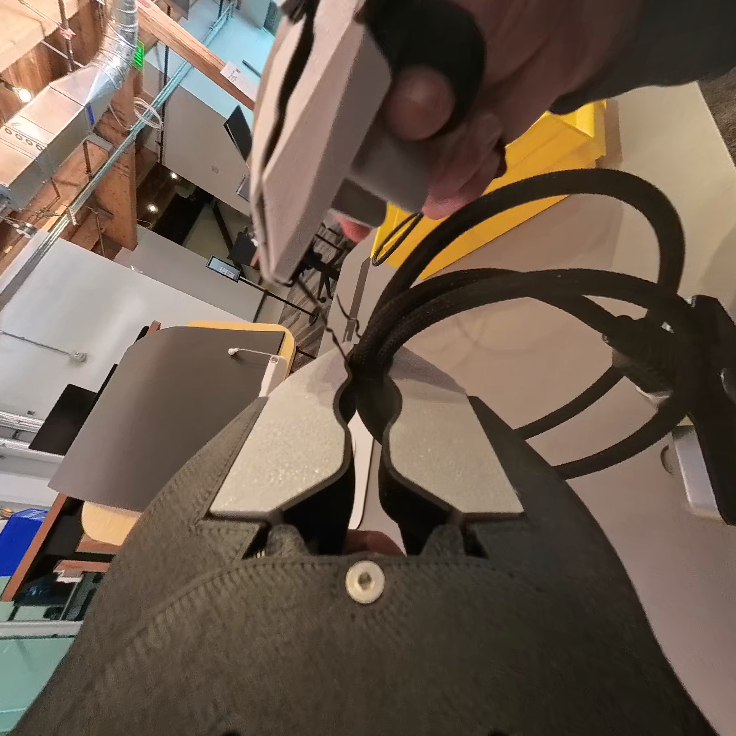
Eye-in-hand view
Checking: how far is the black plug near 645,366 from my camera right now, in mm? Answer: The camera is 98 millimetres from the black plug near 645,366.
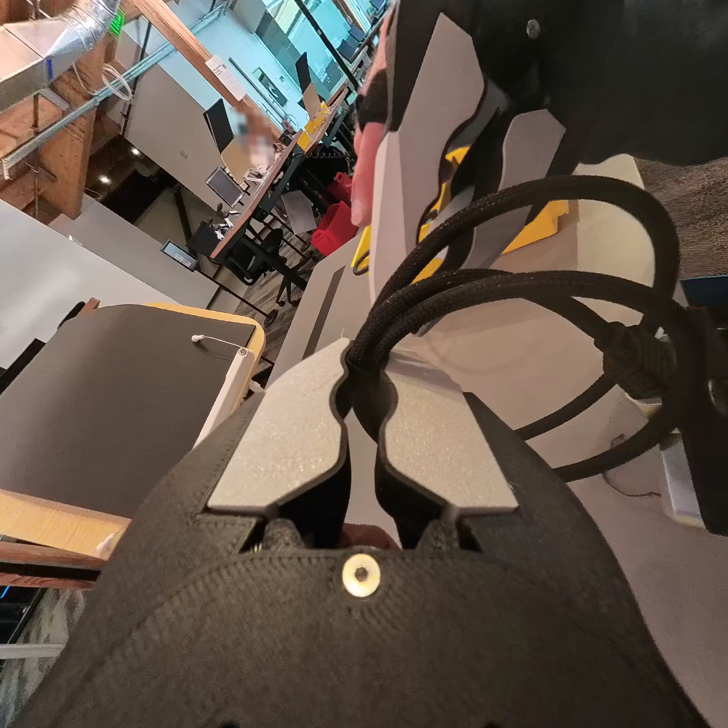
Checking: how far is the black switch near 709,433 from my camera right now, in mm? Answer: The camera is 99 millimetres from the black switch near 709,433.
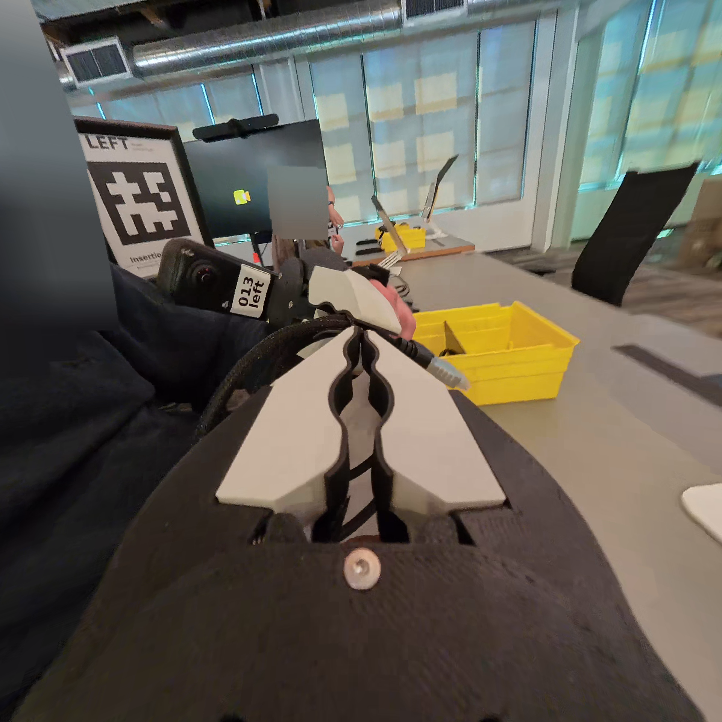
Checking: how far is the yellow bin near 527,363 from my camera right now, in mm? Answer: The camera is 447 millimetres from the yellow bin near 527,363.
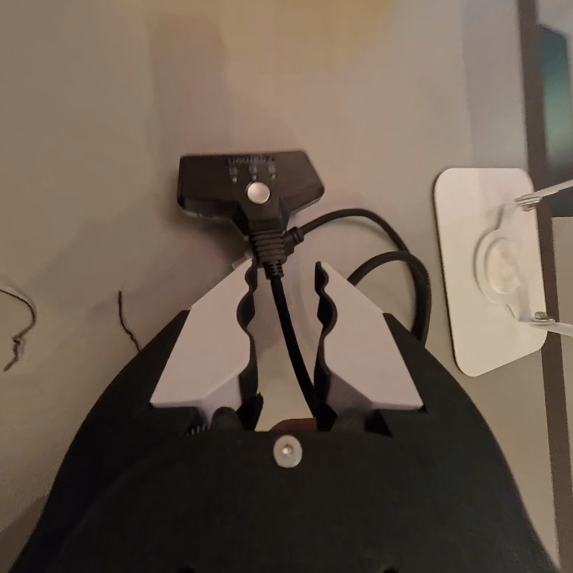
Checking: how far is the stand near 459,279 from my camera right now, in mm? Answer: The camera is 259 millimetres from the stand near 459,279.
